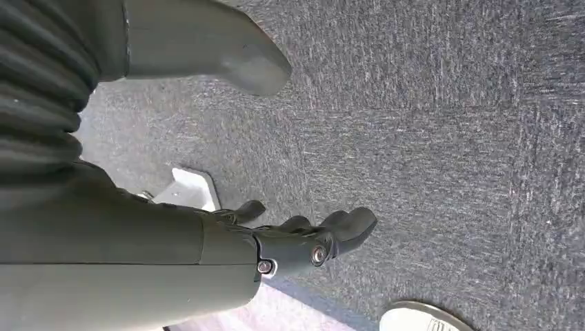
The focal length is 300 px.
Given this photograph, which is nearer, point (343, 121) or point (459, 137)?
point (459, 137)

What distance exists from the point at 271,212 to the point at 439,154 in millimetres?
597

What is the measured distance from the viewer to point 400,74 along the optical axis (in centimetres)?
56.4

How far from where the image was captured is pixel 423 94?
0.553 metres

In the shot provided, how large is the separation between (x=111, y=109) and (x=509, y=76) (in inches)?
67.10

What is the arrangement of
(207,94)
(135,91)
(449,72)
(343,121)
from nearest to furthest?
(449,72) → (343,121) → (207,94) → (135,91)

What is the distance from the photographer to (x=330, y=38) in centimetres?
62.3

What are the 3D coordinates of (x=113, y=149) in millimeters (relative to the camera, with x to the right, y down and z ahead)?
(-1088, -107, 1797)

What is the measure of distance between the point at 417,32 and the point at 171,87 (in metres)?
0.887

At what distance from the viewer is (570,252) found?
50.9 centimetres

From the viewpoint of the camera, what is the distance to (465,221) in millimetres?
605

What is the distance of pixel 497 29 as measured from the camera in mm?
447

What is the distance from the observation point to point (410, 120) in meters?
0.590

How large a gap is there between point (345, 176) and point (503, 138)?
0.343 meters

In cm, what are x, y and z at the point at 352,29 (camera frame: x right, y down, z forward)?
(11.6, -27.3, 58.5)

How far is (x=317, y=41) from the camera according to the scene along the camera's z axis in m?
0.644

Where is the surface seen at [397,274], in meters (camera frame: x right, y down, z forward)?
(0.273, 0.280, 0.775)

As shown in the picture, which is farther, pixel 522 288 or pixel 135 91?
pixel 135 91

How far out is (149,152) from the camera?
4.791 feet

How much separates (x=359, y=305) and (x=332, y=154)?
50.9 centimetres

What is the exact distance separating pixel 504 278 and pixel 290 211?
571 millimetres

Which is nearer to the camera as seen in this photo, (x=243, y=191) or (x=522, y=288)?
(x=522, y=288)

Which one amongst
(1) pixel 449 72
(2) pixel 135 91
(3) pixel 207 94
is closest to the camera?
(1) pixel 449 72
